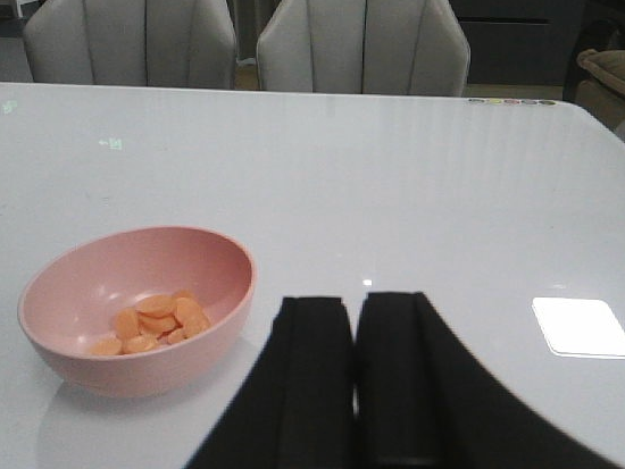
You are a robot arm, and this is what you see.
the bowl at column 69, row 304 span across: 12.3 cm
